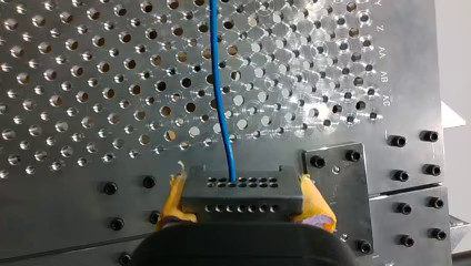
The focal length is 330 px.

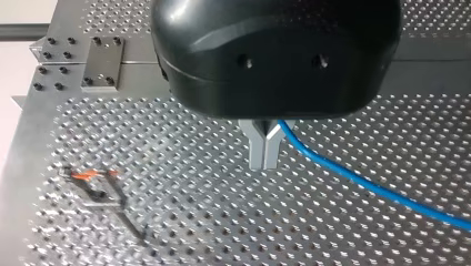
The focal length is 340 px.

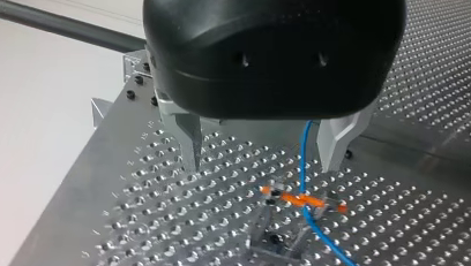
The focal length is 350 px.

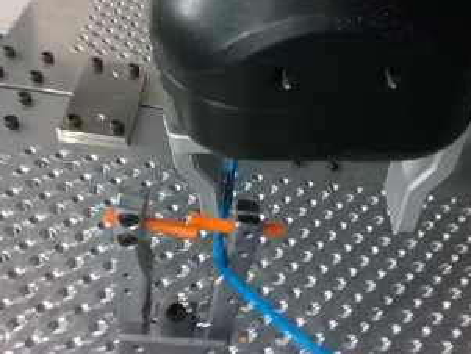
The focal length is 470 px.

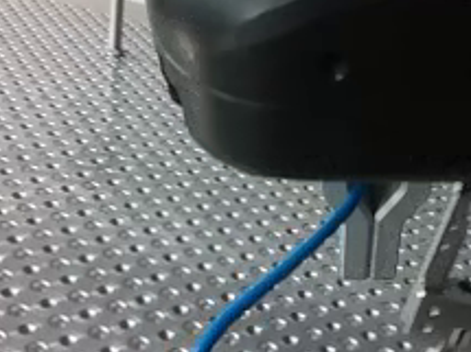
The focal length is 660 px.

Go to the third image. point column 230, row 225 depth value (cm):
32.5
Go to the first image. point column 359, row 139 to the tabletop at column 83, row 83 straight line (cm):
22.7
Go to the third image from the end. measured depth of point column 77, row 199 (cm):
31.2
